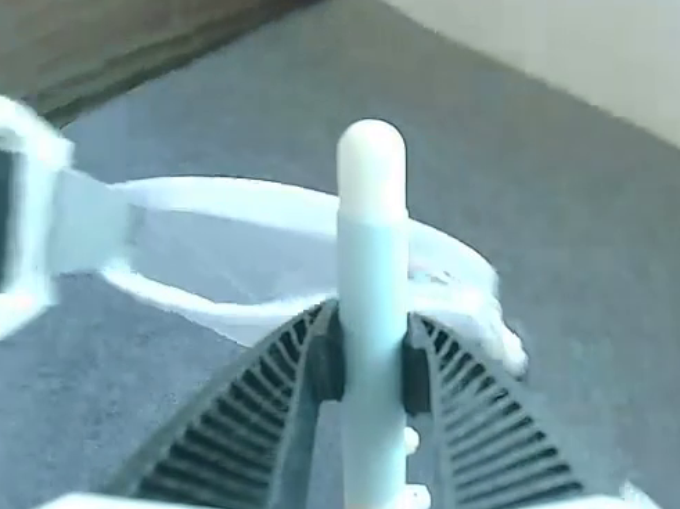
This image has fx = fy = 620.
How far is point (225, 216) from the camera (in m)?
0.213
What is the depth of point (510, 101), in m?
0.547
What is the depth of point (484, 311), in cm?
19.6
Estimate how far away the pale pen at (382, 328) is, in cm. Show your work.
Real size: about 1.3 cm
Edges: (342, 328), (406, 328)
Size in the image = 406 - 342 = 64 px
Depth = focal length * real size / size in the image = 620 * 1.3 / 64 = 12.6 cm
